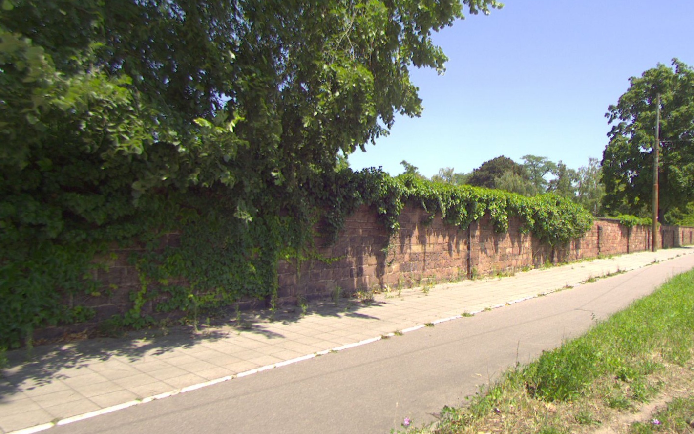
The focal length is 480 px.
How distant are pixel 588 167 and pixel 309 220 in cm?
7897

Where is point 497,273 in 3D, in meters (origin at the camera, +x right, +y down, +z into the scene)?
(4.55, 1.64, 14.31)

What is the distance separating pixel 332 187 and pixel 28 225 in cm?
464

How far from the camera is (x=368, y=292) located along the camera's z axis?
968cm

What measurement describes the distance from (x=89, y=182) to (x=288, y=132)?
2904 mm

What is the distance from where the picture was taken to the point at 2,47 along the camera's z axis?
3.05 metres

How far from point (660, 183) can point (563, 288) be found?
36236 millimetres

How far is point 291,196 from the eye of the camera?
7600mm

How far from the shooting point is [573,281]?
42.4 feet

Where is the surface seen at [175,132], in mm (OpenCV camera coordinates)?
(-1776, -841, 5220)

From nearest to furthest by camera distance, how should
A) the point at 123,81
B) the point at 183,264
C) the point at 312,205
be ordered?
1. the point at 123,81
2. the point at 183,264
3. the point at 312,205

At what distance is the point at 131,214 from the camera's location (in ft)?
19.7

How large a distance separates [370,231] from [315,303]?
2.17 m

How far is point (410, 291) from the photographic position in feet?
33.9

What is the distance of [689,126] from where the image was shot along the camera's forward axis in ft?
126

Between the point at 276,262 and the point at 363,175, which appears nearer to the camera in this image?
the point at 276,262

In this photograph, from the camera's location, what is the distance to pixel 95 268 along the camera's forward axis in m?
6.04

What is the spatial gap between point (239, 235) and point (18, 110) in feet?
11.5

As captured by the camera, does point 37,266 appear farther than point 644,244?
No

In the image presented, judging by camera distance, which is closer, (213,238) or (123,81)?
(123,81)

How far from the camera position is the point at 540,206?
16008 millimetres

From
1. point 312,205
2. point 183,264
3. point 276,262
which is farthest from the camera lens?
point 312,205

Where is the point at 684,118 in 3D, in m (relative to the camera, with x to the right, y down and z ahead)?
(29.39, -8.25, 40.31)
